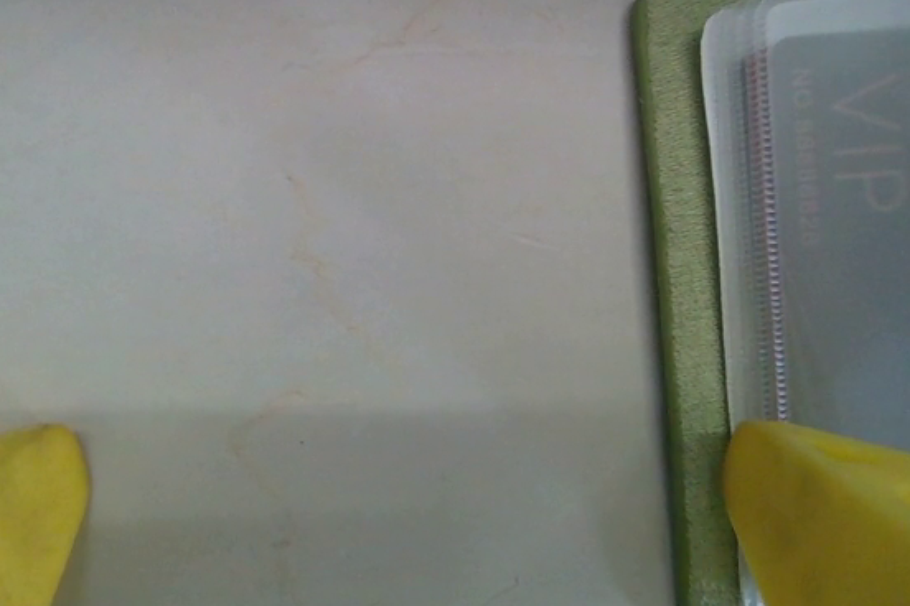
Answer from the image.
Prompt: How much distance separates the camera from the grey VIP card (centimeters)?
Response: 9.5 cm

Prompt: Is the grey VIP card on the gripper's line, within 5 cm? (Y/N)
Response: N

